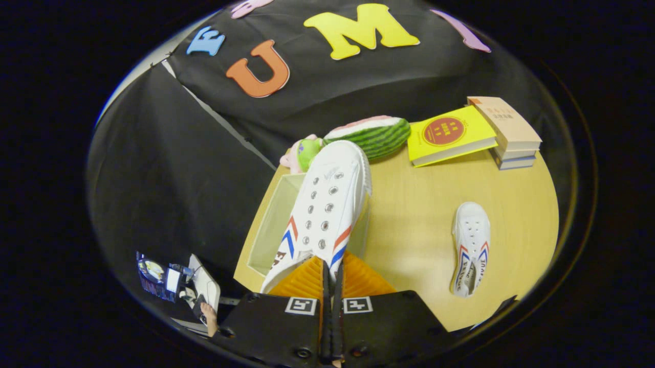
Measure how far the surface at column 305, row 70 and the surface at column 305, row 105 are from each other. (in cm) approximately 20 cm
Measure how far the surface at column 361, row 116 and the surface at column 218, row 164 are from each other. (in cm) approximately 85 cm
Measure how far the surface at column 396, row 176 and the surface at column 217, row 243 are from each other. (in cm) approximately 103 cm
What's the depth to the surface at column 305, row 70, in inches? approximately 20 in
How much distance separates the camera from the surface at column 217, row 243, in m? approximately 0.76 m
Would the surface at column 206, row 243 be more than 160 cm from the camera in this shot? no
